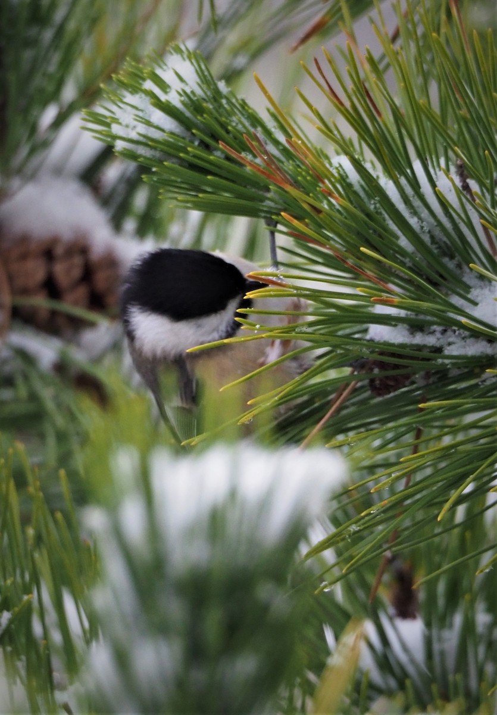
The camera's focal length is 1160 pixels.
> Report the point-to-point distance between the spot at pixel (12, 17) and the bird @ (194, 320). (in centimeters) Number only.
8.2
> What is the distance between the camera and the spot at pixel (467, 284) (centimeters)? Number only.
16.5
> the depth at the spot at pixel (441, 351) (centimeters)? Number only.
16.6
